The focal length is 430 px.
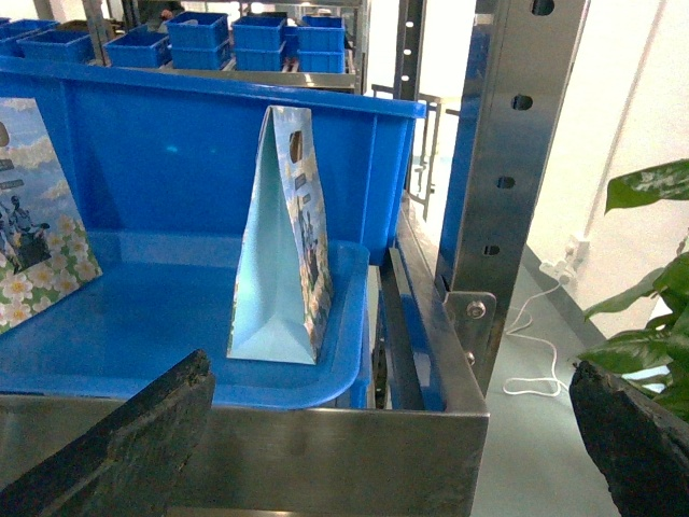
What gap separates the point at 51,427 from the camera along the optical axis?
203 mm

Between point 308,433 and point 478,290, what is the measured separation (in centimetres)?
17.9

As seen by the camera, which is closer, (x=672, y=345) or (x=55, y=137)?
(x=55, y=137)

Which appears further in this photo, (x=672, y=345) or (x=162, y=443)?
(x=672, y=345)

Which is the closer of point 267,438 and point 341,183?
point 267,438

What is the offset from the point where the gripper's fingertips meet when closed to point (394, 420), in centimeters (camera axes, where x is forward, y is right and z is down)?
(10.2, 1.2, 5.0)

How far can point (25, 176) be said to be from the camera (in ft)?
1.088

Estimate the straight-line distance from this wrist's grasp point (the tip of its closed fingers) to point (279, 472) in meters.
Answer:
0.142

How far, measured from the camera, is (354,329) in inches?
10.50

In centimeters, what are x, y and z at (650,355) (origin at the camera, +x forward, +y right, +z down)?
(87.8, 61.6, 18.2)

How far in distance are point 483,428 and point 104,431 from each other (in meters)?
0.178

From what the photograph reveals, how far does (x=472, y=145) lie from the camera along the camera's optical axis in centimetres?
27.7

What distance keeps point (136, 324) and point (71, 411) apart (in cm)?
12.5

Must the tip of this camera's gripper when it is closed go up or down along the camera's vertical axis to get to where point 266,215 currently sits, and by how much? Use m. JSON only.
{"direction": "up", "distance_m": 0.053}

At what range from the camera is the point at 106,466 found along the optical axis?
6.5cm

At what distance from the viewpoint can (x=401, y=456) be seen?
20.8 cm

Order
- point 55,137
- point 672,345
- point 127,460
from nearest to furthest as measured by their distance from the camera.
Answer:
point 127,460, point 55,137, point 672,345

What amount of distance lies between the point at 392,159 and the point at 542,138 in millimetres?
176

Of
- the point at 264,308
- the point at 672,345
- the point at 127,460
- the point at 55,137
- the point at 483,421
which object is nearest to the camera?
the point at 127,460

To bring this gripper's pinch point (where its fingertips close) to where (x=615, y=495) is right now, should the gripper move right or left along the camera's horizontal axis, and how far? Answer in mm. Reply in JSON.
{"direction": "right", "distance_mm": 44}

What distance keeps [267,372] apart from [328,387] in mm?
71

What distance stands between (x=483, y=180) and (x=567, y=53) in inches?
3.36

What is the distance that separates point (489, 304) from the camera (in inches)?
12.91

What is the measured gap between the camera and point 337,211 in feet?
1.425

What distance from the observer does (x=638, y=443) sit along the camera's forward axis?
78mm

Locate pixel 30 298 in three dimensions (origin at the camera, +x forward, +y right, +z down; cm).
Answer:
(32.3, -24.2, 2.4)

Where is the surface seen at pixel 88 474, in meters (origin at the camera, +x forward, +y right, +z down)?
(0.063, -0.039, 0.031)
